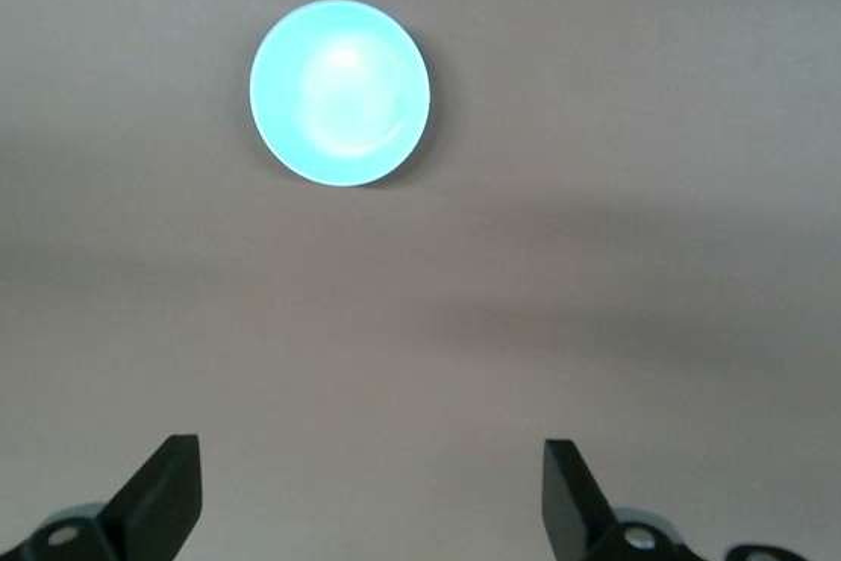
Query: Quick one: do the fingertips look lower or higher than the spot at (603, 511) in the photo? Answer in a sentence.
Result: In the photo, the fingertips appear higher than the spot at (603, 511).
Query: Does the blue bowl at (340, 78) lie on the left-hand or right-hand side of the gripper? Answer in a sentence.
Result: In this image, the blue bowl sits on the gripper's left.
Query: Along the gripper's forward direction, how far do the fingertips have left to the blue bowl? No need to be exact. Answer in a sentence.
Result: For the fingertips to be even with the blue bowl, the arm must advance 278 mm.
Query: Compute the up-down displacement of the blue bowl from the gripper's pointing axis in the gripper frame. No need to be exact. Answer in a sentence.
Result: To bring the jaws onto the blue bowl vertically in the wrist view, the gripper should travel 145 mm up.
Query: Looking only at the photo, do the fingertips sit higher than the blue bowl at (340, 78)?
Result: No.
